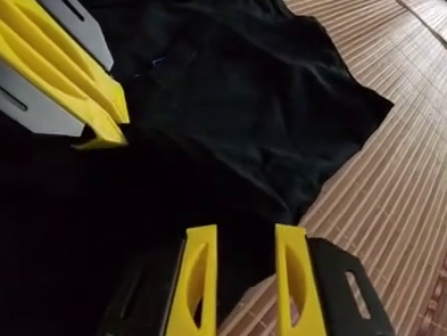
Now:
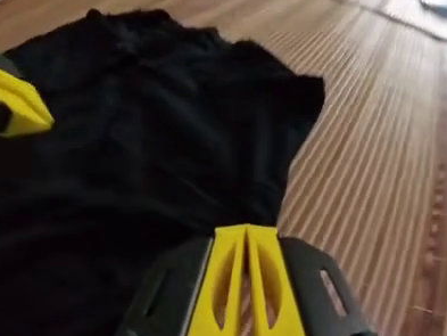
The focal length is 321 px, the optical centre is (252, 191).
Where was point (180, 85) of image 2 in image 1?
[230, 44]
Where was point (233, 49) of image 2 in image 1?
[294, 22]
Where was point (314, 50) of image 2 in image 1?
[371, 53]
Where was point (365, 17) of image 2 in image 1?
[424, 35]
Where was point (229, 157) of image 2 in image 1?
[267, 151]
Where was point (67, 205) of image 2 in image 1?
[70, 153]
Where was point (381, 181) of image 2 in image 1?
[404, 224]
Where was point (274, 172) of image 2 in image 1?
[310, 184]
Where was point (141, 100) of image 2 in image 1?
[183, 46]
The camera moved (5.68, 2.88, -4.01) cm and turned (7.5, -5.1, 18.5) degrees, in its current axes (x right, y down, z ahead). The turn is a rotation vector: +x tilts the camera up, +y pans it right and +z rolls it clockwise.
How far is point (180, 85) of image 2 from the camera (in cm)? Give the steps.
Match in image 1: (230, 44)
Lens distortion: too large to triangulate
Estimated depth ≈ 40.4 cm
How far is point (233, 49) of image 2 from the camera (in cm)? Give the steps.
Match in image 1: (294, 22)
Lens distortion: too large to triangulate
Estimated depth ≈ 48.3 cm
